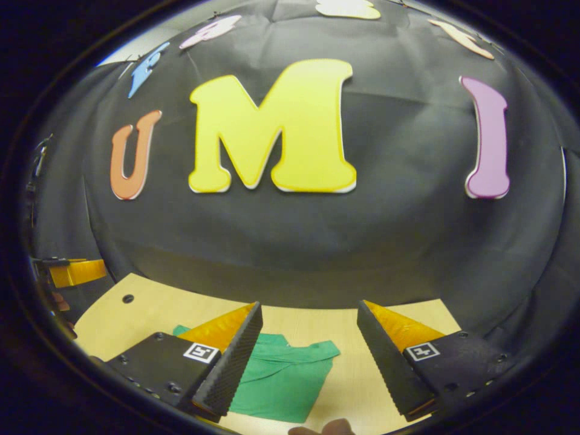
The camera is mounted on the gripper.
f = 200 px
Prompt: Point 272,202 is how far from the camera?
Response: Approx. 50.9 cm.

Prompt: the depth at point 403,328?
Response: Approx. 8.2 cm.

Prompt: Need depth of point 194,342 from the camera.
Response: Approx. 6.9 cm.

Prompt: Is the camera closer to point 156,262 than to point 231,346? Write 1 for yes and 0 for no.
Response: 0

Prompt: Tell me which of point 381,211 and point 213,214 is more distant from the lens.
Response: Point 213,214.

Prompt: How far from point 403,328 is point 381,211?
Response: Approx. 43.5 cm.

